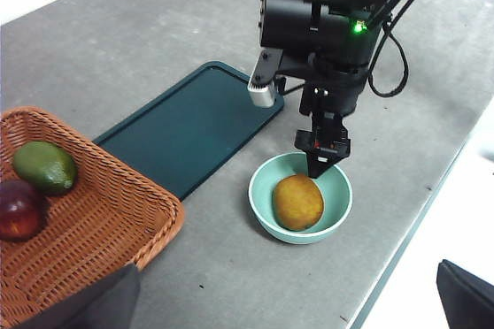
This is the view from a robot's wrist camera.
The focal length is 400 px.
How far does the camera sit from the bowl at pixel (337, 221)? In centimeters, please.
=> 45.5 cm
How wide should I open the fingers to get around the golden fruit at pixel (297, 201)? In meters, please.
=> 0.059 m
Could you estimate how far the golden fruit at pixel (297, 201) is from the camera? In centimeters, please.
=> 47.0 cm
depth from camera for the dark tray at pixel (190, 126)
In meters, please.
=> 0.591 m
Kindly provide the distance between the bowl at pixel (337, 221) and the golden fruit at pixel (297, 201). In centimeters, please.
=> 5.2 cm
